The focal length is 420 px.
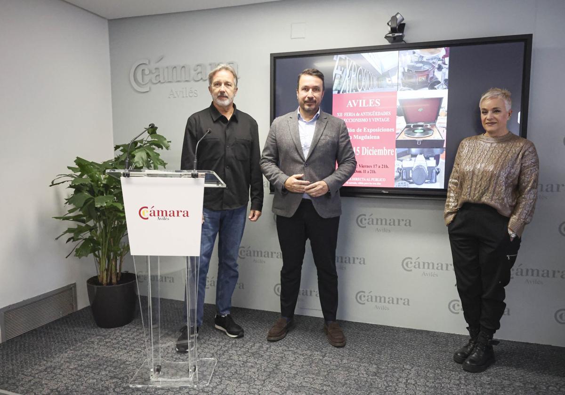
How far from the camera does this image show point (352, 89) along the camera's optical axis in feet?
9.64

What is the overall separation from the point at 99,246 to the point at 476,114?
9.14 feet

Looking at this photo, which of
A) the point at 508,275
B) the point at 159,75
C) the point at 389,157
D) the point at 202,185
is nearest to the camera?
the point at 202,185

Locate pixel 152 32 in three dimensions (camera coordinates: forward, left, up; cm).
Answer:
(346, 108, 138)

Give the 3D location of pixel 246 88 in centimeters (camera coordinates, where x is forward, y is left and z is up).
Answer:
(326, 29, 86)

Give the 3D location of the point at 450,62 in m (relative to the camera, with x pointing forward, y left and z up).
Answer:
(2.73, -1.11, 0.89)

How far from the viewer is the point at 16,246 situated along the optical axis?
288 centimetres

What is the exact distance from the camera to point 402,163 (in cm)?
289

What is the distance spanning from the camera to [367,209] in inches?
120

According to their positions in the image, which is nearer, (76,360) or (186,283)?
(186,283)

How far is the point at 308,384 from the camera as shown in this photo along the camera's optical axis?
226 cm

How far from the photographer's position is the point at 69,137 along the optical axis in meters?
3.27

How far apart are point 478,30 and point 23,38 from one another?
10.1 feet

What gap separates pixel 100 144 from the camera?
11.7 ft

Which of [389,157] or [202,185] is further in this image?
[389,157]

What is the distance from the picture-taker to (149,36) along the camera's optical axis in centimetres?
347

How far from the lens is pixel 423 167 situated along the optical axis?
284 cm

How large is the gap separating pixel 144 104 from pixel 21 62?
0.93 meters

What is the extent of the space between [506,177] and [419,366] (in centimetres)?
120

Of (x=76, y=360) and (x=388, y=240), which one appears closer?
(x=76, y=360)

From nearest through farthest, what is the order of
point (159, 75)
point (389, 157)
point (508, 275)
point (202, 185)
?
1. point (202, 185)
2. point (508, 275)
3. point (389, 157)
4. point (159, 75)

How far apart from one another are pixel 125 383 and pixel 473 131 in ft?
8.49

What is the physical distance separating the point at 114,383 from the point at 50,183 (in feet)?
5.34
